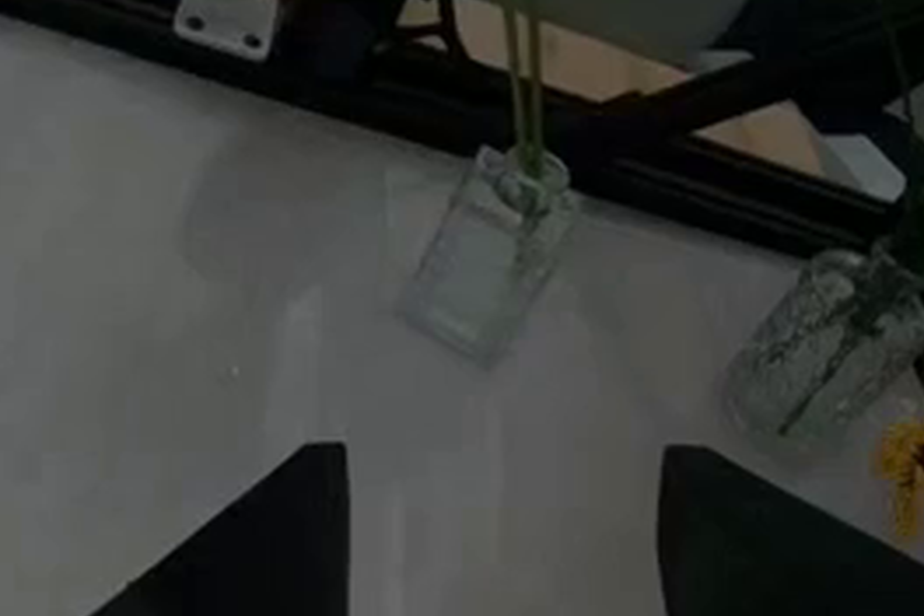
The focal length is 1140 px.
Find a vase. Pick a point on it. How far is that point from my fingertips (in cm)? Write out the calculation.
Where the fingertips would meet: pixel (518, 505), depth ≈ 11.0 cm
Vase: pixel (512, 215), depth ≈ 47.7 cm
Ahead = object depth − fingertip depth = 47.7 − 11.0 = 36.7 cm
Right of the fingertips ≈ 3.2 cm
Down from the fingertips ≈ -5.8 cm
Distance = √(ahead² + right² + down²) = √(36.7² + 3.2² + (-5.8)²) = 37.3 cm
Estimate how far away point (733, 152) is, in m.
0.690
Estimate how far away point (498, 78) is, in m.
0.655
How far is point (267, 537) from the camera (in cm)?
8.3
